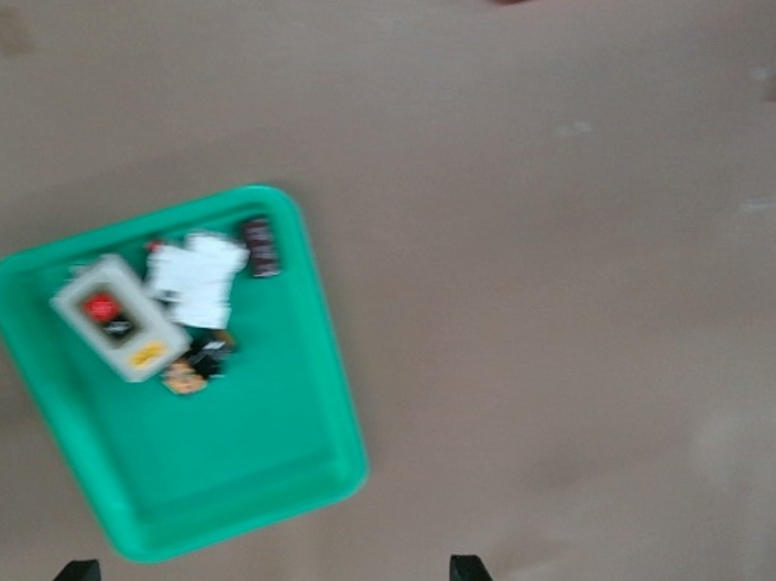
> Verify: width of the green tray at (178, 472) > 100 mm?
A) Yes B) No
A
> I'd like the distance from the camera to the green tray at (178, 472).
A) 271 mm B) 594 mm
B
